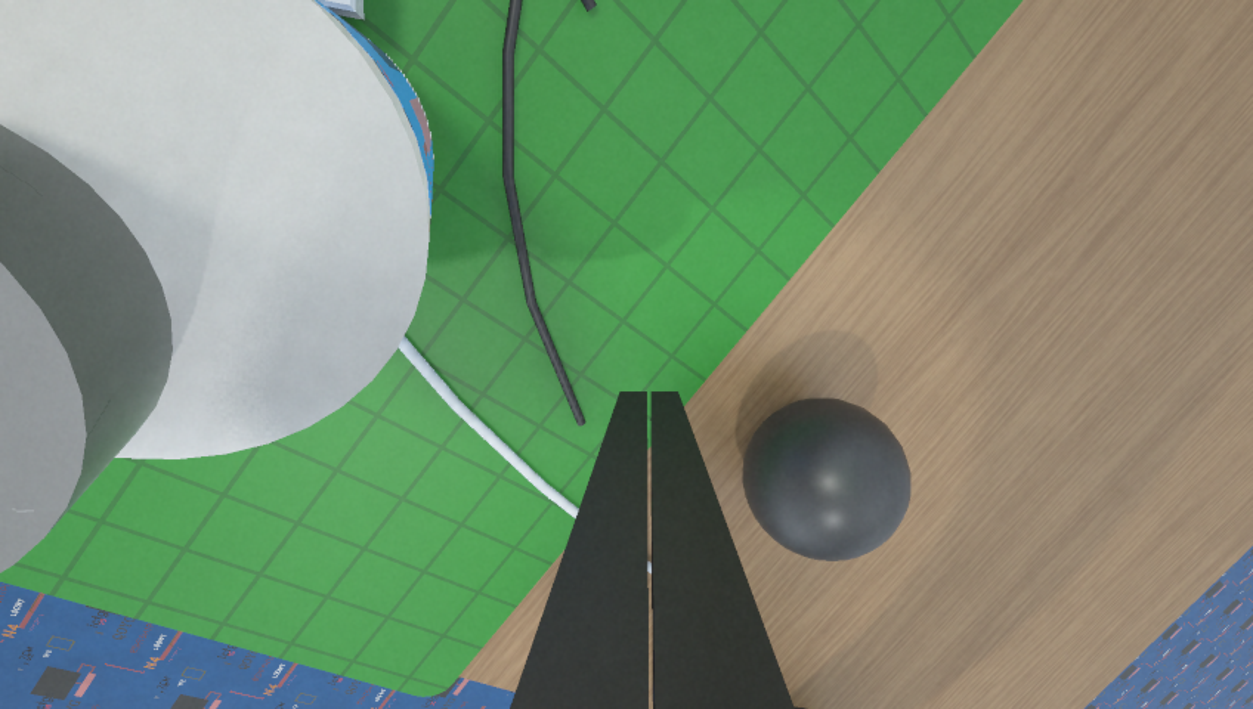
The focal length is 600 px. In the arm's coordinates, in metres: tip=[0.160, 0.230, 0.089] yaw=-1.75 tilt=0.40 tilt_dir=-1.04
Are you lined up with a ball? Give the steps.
Ball: pixel (826, 479)
Where the gripper would land: (594, 324)
Error right in the image ≈ 0.066 m
Error up in the image ≈ -0.045 m
Image right, in the arm's axes = (cos(yaw), sin(yaw)) = (cos(-1.75), sin(-1.75)) = (-0.178, -0.984)
Image up, in the arm's axes = (-sin(yaw), cos(yaw)) = (0.984, -0.178)
Move = error right × image right + error up × image up = 0.066 × (-0.178, -0.984) + (-0.045) × (0.984, -0.178) = (-0.056, -0.057) m
Goal = tip + move = (0.160, 0.230) + (-0.056, -0.057) = (0.104, 0.173) m
Length of the move = √((-0.056)² + (-0.057)²) = 0.080 m
Lined up (within 0.02 m)? 0.080 ≥ 0.02, so no
